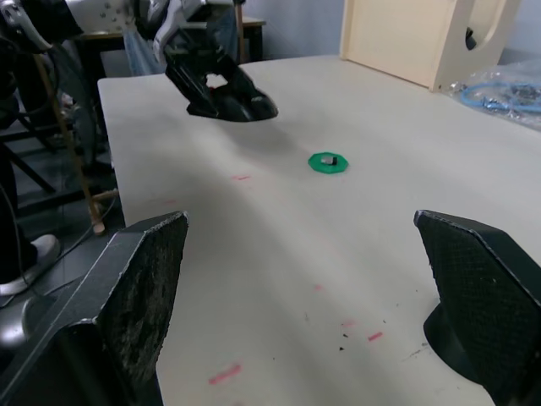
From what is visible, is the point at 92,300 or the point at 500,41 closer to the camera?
the point at 92,300

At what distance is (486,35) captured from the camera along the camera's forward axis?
610 millimetres

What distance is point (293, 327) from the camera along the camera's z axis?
0.728 ft

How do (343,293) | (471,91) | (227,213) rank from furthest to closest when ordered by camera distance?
(471,91) → (227,213) → (343,293)

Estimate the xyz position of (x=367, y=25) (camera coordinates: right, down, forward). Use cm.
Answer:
(22.2, -39.7, 75.2)

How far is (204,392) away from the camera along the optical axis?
7.53 inches

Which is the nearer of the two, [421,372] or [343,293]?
[421,372]

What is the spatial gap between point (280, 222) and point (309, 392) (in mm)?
149

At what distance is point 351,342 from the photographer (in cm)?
21.2

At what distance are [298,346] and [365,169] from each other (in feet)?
0.770

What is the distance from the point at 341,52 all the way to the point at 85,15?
645 mm

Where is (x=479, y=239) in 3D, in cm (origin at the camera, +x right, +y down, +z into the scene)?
(4.6, 0.9, 7.2)

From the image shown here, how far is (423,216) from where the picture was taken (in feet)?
0.327

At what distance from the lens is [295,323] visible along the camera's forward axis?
8.85 inches

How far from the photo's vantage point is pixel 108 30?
0.364 metres

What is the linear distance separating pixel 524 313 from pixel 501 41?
760mm

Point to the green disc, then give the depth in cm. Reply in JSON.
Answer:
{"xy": [328, 161], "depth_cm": 38.4}

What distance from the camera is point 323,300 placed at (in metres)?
0.238
